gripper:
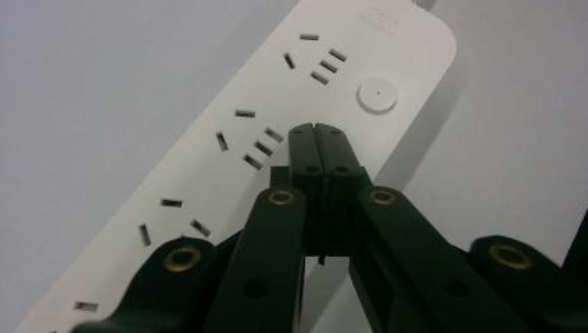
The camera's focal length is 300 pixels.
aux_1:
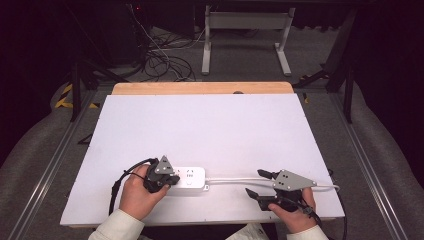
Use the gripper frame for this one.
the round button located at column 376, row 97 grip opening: 1.5 cm.
